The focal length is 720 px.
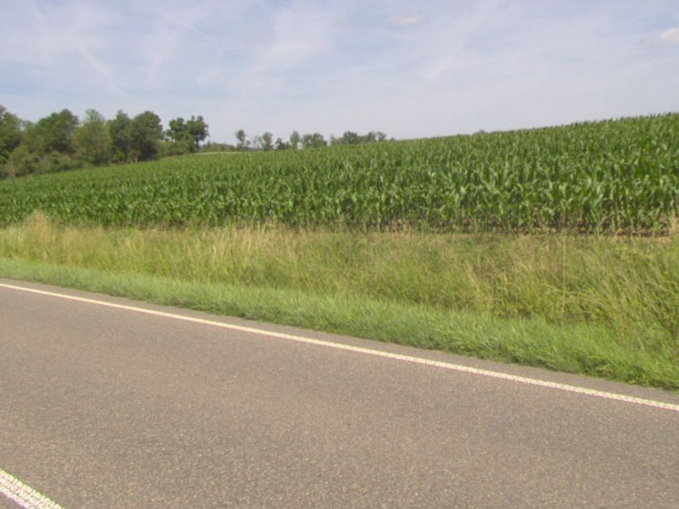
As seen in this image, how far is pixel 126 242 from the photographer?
17.3 metres

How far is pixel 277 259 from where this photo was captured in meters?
11.4

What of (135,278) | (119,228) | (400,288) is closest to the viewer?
(400,288)

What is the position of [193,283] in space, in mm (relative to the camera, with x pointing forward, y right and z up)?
(12674, -2513, -465)

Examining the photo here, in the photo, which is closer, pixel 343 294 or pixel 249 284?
pixel 343 294

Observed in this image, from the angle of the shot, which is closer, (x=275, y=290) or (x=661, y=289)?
(x=661, y=289)

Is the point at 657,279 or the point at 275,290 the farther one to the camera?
the point at 275,290

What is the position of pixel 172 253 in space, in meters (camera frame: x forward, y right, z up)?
(14.53, -3.30, 0.05)

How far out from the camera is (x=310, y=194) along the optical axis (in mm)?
16353

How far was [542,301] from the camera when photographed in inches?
327

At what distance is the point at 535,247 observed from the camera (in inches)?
421

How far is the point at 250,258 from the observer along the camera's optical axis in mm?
12795

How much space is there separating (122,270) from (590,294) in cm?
952

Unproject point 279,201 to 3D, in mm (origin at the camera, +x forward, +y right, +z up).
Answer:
(17627, -1438, 1264)

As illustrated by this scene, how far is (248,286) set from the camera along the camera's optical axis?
38.2 feet

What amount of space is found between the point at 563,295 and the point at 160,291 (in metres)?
5.61

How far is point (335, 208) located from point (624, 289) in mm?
8079

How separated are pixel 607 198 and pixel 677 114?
1999 centimetres

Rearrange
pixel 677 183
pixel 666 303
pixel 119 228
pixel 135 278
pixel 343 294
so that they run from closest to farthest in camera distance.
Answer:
1. pixel 666 303
2. pixel 343 294
3. pixel 677 183
4. pixel 135 278
5. pixel 119 228

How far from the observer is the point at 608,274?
8.49 m

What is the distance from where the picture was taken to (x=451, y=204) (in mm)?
13429

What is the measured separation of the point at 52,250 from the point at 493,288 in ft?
41.6

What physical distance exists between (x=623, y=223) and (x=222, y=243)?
756cm
